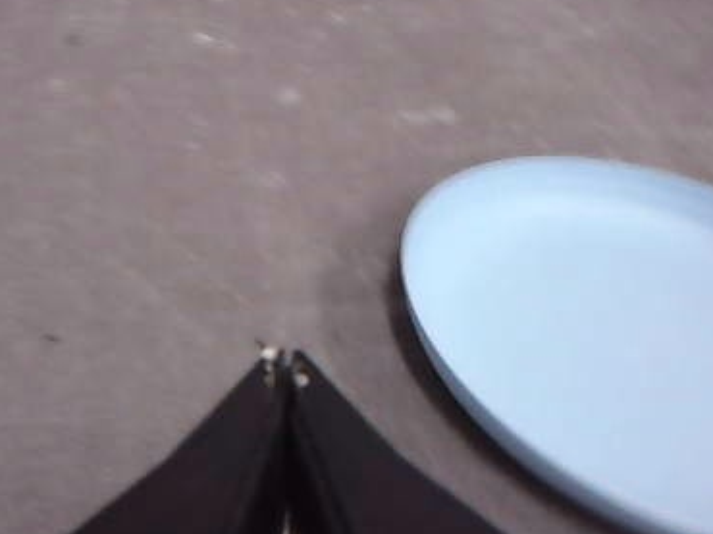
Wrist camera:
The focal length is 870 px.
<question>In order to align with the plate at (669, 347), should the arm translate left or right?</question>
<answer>Right</answer>
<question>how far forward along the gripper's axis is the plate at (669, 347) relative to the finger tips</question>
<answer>0.178 metres</answer>
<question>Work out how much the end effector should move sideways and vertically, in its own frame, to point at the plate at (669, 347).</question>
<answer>0.146 metres right and 0.096 metres down</answer>
